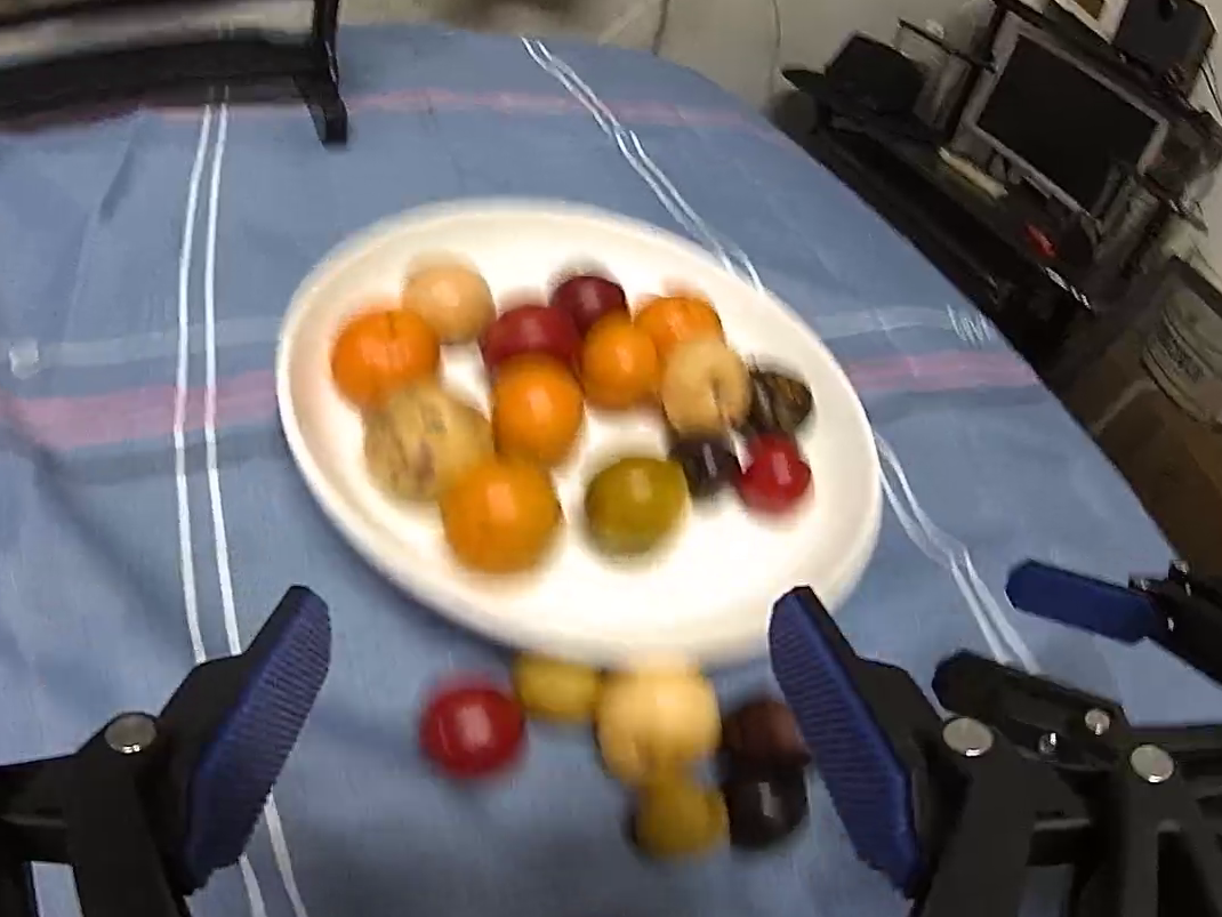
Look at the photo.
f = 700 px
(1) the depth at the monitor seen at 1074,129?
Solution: 1.056 metres
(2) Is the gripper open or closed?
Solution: The gripper is open.
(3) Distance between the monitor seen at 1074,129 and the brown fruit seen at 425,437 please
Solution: 1.517 metres
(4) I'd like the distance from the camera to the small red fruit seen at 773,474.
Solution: 0.269 metres
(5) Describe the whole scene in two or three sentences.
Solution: A white plate holding round fruit-like items in orange, red, tan, green and dark colours sits on a striped blue cloth. More of these items lie on the cloth in front of the plate, near the gripper's jaws. A screen on a dark desk can be seen in the background.
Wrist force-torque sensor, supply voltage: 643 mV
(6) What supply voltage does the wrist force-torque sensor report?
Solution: The wrist force-torque sensor reports a supply voltage of 643 mV.
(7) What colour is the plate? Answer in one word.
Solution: White
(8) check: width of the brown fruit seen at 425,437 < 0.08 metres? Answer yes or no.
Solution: yes
